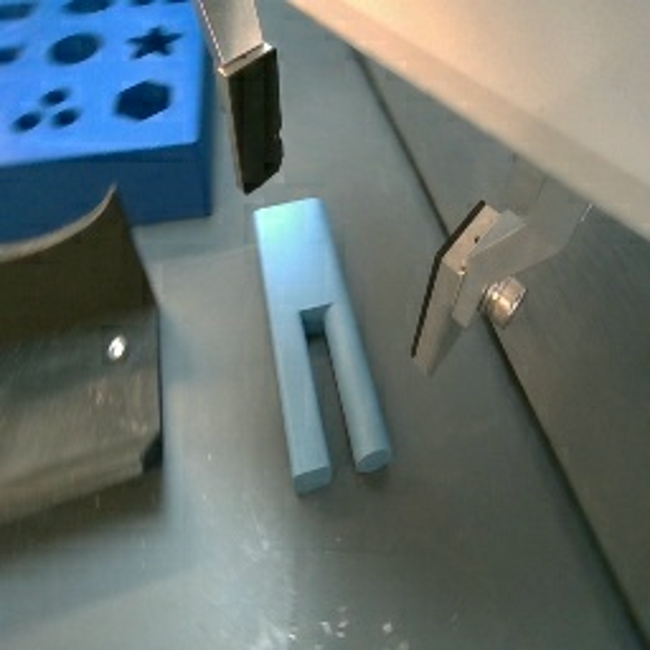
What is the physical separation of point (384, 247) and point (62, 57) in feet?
1.007

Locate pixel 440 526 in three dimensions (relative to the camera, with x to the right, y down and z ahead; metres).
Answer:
(0.063, 0.077, 0.200)

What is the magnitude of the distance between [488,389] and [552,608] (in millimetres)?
88

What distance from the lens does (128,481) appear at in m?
0.212

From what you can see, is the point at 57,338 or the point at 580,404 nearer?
the point at 580,404

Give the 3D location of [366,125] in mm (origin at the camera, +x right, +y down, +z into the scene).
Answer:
(45, -137, 362)

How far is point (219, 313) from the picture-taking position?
264mm

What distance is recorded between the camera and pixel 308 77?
40.3 cm

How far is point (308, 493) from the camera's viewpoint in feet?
0.684

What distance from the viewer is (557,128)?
0.213 ft

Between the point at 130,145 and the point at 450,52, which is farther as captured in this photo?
the point at 130,145

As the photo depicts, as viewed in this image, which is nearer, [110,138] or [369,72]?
[110,138]

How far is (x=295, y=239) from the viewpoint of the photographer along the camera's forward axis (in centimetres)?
26.7

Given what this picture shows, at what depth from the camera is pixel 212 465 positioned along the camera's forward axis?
21.6 cm

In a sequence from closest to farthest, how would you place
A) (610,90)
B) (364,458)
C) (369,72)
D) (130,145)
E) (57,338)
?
(610,90) < (364,458) < (57,338) < (130,145) < (369,72)

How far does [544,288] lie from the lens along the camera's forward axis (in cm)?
22.9

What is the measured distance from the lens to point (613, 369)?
0.645 ft

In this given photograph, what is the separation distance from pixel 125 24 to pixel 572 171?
40.0 centimetres

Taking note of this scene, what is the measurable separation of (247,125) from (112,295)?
0.487 ft

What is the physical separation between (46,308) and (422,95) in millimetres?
304

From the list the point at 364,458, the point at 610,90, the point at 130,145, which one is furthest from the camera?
the point at 130,145

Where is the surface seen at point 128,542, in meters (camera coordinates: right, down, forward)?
(-0.095, 0.082, 0.198)

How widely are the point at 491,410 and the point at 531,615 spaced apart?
0.263ft
